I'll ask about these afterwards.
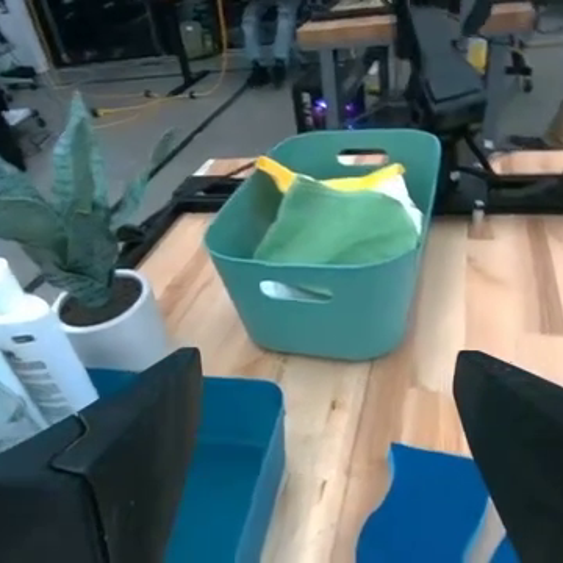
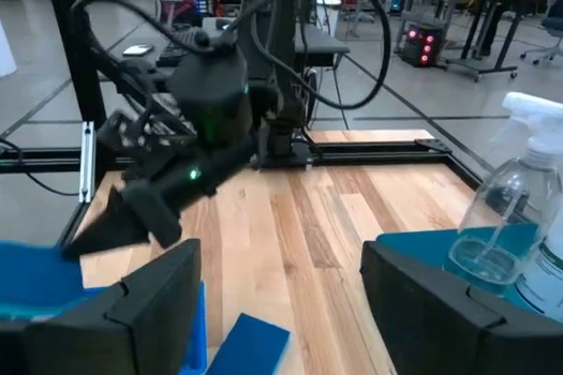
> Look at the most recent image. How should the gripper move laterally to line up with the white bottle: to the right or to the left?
right
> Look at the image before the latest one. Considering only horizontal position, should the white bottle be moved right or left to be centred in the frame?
right
